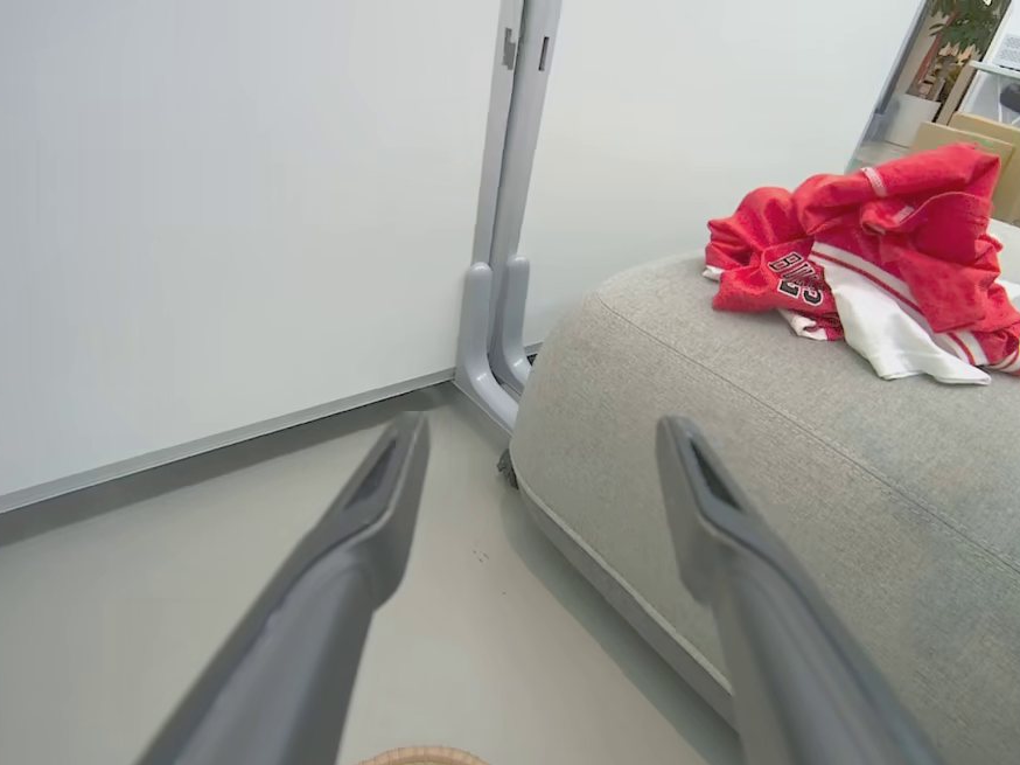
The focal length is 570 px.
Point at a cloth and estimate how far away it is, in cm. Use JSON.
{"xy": [860, 252], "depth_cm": 43.4}
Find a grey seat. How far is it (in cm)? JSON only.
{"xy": [1017, 515], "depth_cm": 33.5}
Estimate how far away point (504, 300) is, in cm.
80.0
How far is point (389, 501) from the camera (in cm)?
8.2
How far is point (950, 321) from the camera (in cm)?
39.9
